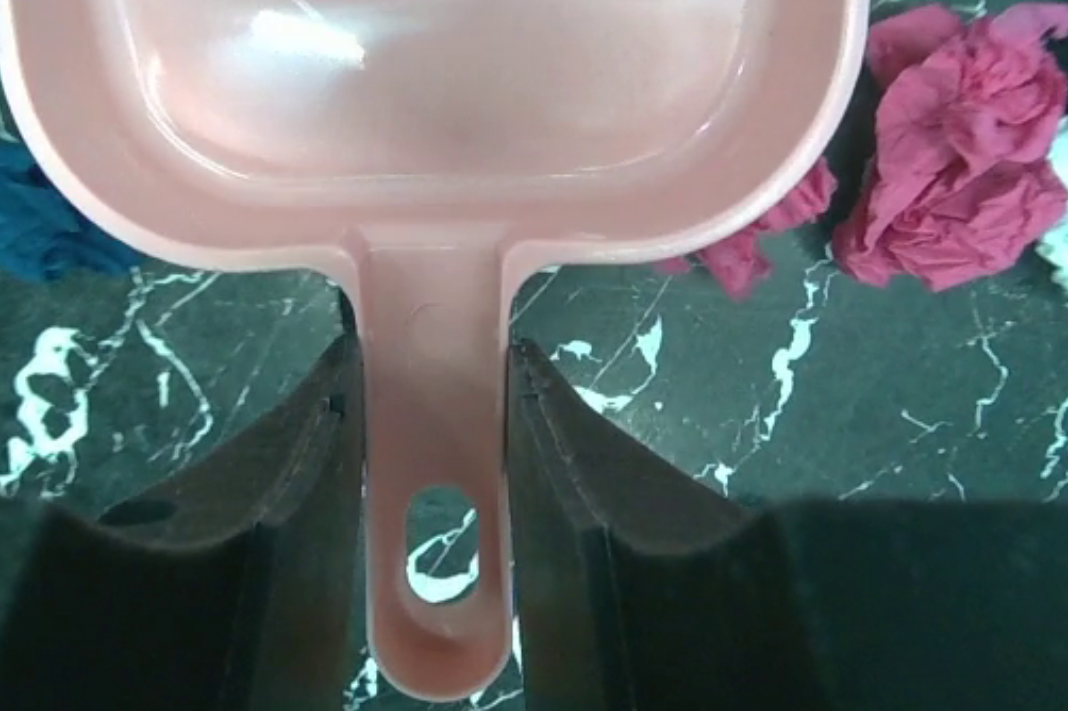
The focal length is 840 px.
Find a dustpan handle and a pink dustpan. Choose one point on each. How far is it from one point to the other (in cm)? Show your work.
Dustpan handle: at (432, 305), depth ~ 13.6 cm
Pink dustpan: at (413, 15), depth ~ 15.1 cm
Difference in the image plane ~ 5.1 cm
Depth difference = 15.1 - 13.6 = 1.5 cm
Straight-line distance = sqrt(difference in the image plane**2 + depth difference**2) = sqrt(5.1**2 + 1.5**2) = 5.3 cm
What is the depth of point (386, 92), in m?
0.154
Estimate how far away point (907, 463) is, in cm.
23.7
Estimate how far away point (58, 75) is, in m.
0.139
